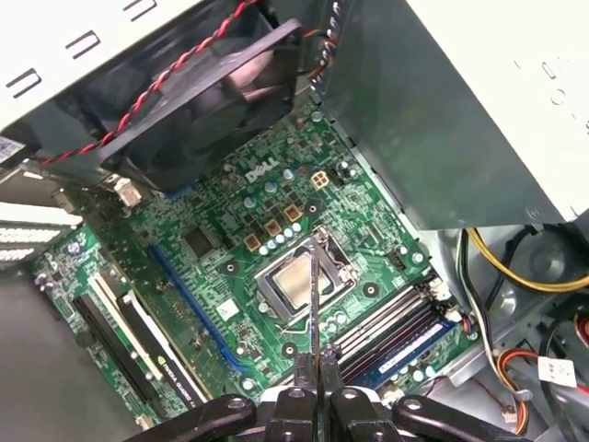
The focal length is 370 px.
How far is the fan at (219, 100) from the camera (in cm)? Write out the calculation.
Real span ≈ 9.2 cm
Edge pixels: (120, 174), (299, 42)
Apparent span = sqrt((299 - 120)^2 + (174 - 42)^2) = 222 px
Distance = focal length * real span / apparent span = 370 * 9.2 / 222 = 15.3 cm
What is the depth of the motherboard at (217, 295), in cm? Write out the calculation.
Real span ≈ 24.8 cm
Edge pixels: (85, 341), (407, 230)
Apparent span = sqrt((407 - 85)^2 + (341 - 230)^2) = 341 px
Distance = focal length * real span / apparent span = 370 * 24.8 / 341 = 26.9 cm
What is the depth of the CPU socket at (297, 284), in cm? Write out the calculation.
Real span ≈ 6.7 cm
Edge pixels: (269, 306), (342, 251)
Apparent span = sqrt((342 - 269)^2 + (306 - 251)^2) = 91 px
Distance = focal length * real span / apparent span = 370 * 6.7 / 91 = 27.2 cm
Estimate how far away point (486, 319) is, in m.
0.271
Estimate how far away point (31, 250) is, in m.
0.249
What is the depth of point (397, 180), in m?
0.262
